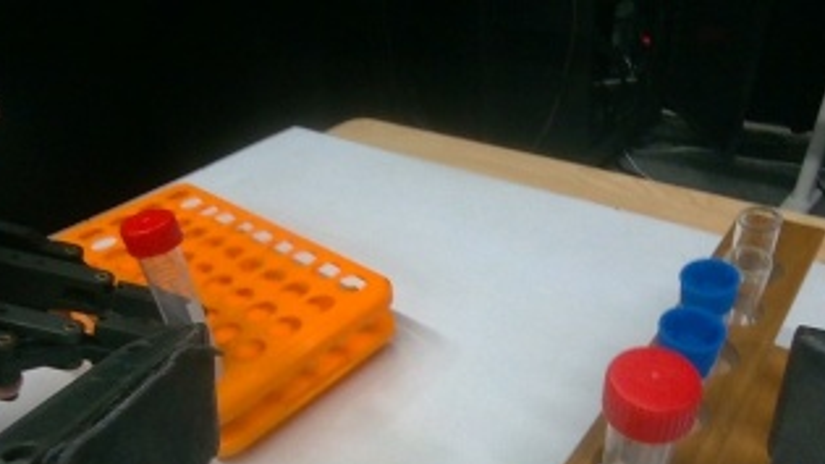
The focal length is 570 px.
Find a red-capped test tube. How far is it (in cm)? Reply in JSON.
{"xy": [653, 381], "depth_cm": 12.5}
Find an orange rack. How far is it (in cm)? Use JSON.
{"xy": [297, 305], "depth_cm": 30.4}
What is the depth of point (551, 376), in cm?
31.0
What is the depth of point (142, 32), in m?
1.032
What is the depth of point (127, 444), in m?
0.065
